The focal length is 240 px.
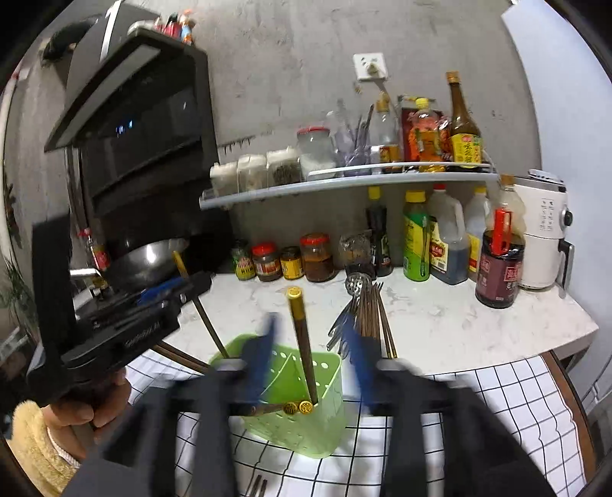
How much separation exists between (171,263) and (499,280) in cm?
89.2

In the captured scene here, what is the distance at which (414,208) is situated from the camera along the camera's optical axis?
0.548m

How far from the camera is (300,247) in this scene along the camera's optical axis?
2.256ft

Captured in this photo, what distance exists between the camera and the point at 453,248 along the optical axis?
1.700 ft

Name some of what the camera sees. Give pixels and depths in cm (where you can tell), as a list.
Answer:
- slotted spoon (358, 284): 59.5 cm
- white air fryer (543, 229)
- green perforated utensil caddy (325, 427): 20.6 cm

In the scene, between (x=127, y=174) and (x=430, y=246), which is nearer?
(x=430, y=246)

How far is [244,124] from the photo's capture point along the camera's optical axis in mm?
620

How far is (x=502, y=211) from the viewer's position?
35.2 cm

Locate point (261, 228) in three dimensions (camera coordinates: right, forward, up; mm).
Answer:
(-153, 743, 107)

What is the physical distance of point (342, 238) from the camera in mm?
646

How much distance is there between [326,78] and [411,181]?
1.260ft

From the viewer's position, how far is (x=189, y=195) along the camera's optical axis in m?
0.722

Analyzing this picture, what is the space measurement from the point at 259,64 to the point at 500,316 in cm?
94.1

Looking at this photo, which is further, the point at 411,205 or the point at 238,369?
the point at 411,205

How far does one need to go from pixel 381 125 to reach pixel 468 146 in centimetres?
22.0

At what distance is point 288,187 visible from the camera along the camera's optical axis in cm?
53.8

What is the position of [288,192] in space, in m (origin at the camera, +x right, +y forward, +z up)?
(-0.049, 0.546, 0.163)

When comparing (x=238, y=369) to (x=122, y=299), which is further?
(x=122, y=299)
